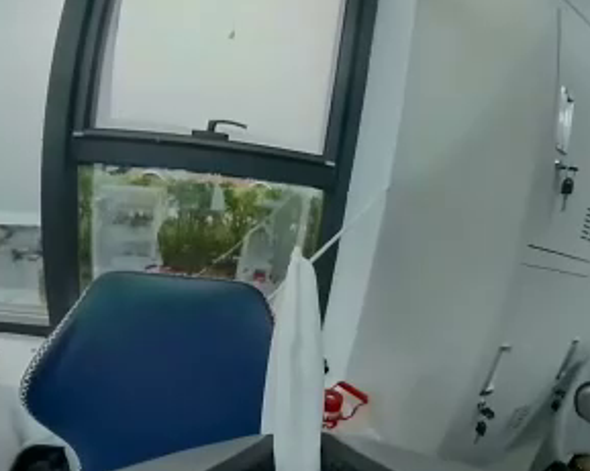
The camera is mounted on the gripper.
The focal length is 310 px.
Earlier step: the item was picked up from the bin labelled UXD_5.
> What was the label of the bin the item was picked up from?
The item was picked up from the bin labelled UXD_5.
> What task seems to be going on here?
The gripper seems to be holding or moving a thin white item with strings.
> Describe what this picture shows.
A gripper's view of a room shows a white item with thin strings in front of a blue chair back, a dark-framed window, and pale cabinets with keys in their locks.
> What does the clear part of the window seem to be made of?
Glass
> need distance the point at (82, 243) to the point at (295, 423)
It comes to 120.7 centimetres.
